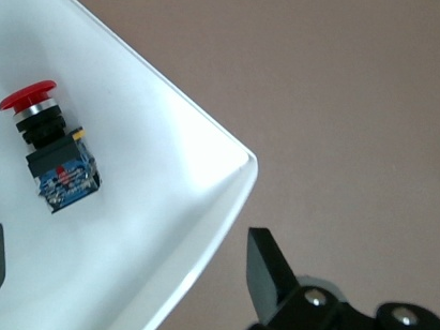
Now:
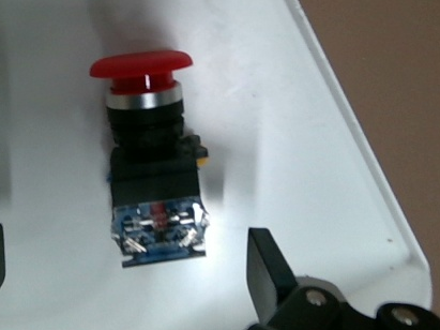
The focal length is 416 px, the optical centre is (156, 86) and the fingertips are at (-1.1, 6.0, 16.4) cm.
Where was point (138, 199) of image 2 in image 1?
[47, 169]
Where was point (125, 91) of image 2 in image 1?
[20, 110]
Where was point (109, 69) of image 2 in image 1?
[9, 102]
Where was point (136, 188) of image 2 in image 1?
[44, 162]
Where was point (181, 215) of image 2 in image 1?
[75, 170]
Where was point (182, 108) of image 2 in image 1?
[59, 110]
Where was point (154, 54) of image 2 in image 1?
[31, 86]
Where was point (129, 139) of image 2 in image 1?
[30, 136]
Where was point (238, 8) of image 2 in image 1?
[80, 45]
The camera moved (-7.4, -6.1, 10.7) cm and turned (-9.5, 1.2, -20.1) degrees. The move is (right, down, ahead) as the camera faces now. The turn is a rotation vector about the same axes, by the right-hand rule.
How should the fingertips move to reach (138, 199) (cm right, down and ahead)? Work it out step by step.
In image 1: (47, 169)
Lens distortion: small
Corrected for the turn = (47, 169) rotated by (9.5, -1.2, 20.1) degrees = (29, 57)
Disparity in y = 57 - 199 = -142 px
Pixels from centre = 57 - 86 = -29 px
Depth = (focal length * move down - pixels from centre * move ahead) / disparity = (416 * (-6.1) - (-29) * 10.7) / (-142) = (-2537.6 - (-310.3)) / (-142) = -2227.3 / (-142) = 15.7 cm
Right of the camera = (x - centre x) * depth / focal length = (138 - 156) * 15.7 / 416 = -0.7 cm
Down from the camera = (y - centre y) * depth / focal length = (199 - 86) * 15.7 / 416 = 4.3 cm
Offset = (right, down, depth) - fingertips = (-0.7, 4.3, 15.7) - (-1.1, 6.0, 16.4) = (0.4, -1.7, -0.7) cm
Is that point where the fingertips would close? maybe
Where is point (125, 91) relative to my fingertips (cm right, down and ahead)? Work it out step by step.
In image 1: (20, 110)
Lens distortion: small
Corrected for the turn = (20, 110) rotated by (9.5, -1.2, 20.1) degrees = (21, -9)
Disparity in x = 21 - 125 = -104 px
Pixels from centre = 21 - 156 = -135 px
Depth = (focal length * move right - pixels from centre * move ahead) / disparity = (416 * (-7.4) - (-135) * 10.7) / (-104) = (-3078.4 - (-1444.5)) / (-104) = -1633.9 / (-104) = 15.7 cm
Right of the camera = (x - centre x) * depth / focal length = (125 - 156) * 15.7 / 416 = -1.2 cm
Down from the camera = (y - centre y) * depth / focal length = (91 - 86) * 15.7 / 416 = 0.2 cm
Offset = (right, down, depth) - fingertips = (-1.2, 0.2, 15.7) - (-1.1, 6.0, 16.4) = (-0.1, -5.8, -0.7) cm
Is that point where the fingertips would close? no
